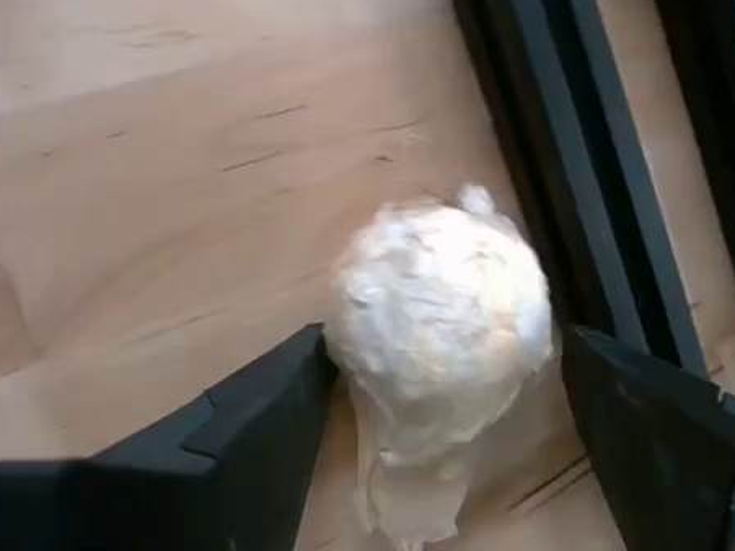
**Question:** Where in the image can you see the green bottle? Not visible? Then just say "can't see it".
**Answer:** can't see it

